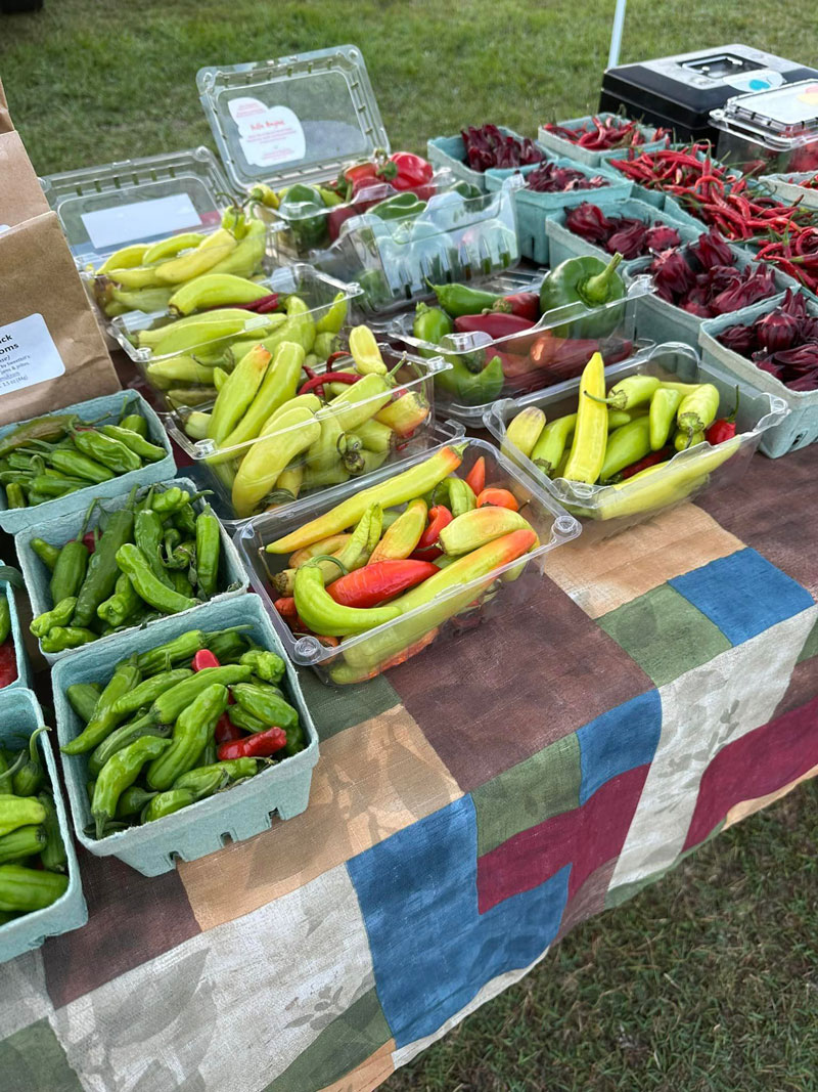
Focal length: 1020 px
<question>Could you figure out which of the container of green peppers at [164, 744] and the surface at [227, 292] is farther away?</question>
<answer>surface at [227, 292]</answer>
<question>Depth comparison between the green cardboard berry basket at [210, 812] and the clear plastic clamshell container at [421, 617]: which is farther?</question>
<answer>clear plastic clamshell container</answer>
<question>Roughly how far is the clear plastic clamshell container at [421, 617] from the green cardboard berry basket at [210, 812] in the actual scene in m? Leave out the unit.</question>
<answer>0.163</answer>
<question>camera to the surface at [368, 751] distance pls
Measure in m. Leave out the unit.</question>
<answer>0.573</answer>
